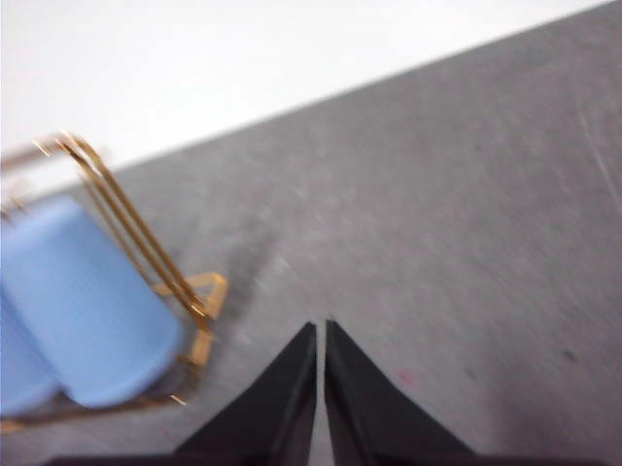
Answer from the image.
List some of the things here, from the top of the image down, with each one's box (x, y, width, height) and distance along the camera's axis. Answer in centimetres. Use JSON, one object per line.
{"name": "gold wire rack", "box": [0, 132, 228, 301], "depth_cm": 38.9}
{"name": "blue cup", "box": [2, 197, 183, 211], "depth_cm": 26.5}
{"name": "blue cup", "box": [0, 291, 60, 125], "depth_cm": 29.9}

